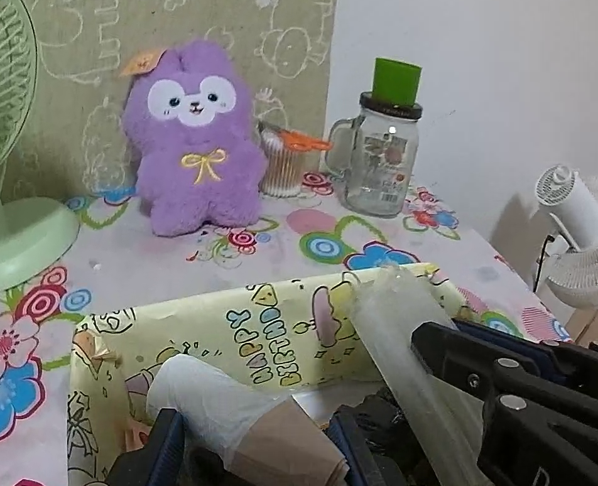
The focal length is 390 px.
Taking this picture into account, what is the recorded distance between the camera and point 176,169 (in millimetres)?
361

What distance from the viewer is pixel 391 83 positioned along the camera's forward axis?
390 mm

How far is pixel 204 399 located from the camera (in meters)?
0.108

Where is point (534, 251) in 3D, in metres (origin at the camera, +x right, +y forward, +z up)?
(0.620, 0.882, 0.008)

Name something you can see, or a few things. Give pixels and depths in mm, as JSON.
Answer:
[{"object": "yellow cartoon-print box", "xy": [286, 324], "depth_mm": 192}]

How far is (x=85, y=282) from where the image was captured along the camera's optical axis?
0.314 m

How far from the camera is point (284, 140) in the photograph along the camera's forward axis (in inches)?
16.74

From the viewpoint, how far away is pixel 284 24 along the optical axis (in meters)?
0.436

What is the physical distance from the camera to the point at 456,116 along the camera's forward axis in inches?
23.21

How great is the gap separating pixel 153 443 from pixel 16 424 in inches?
7.56

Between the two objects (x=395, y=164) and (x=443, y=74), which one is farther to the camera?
(x=443, y=74)

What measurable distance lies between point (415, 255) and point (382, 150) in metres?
0.123

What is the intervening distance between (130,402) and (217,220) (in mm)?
248

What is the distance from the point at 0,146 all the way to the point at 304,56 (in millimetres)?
372

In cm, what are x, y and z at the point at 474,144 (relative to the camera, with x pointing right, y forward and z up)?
(31.6, 63.3, 18.9)

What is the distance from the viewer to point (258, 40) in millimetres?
437

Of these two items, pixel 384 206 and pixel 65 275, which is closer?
pixel 65 275

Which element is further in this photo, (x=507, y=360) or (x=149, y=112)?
(x=149, y=112)
